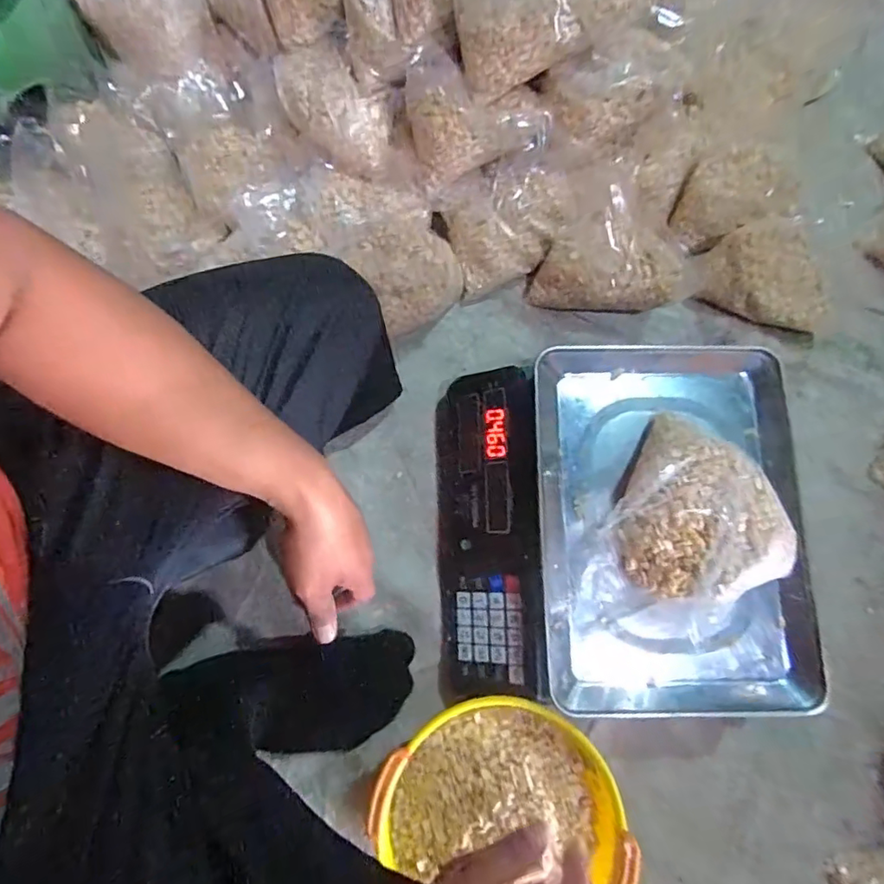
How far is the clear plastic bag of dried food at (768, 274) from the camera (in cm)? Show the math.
Opposite edges: (693, 295), (825, 295)
Physical span ≈ 15.0 cm
Span in pixels = 825 − 693 = 132 px
Focal length ≈ 550 px
Depth = focal length × physical span ÷ span in pixels = 550 × 15.0 ÷ 132 = 62.5 cm
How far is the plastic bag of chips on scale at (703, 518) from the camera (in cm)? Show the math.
Opposite edges: (673, 412), (673, 600)
Physical span ≈ 16.4 cm
Span in pixels = 600 − 412 = 188 px
Depth = focal length × physical span ÷ span in pixels = 550 × 16.4 ÷ 188 = 48.0 cm
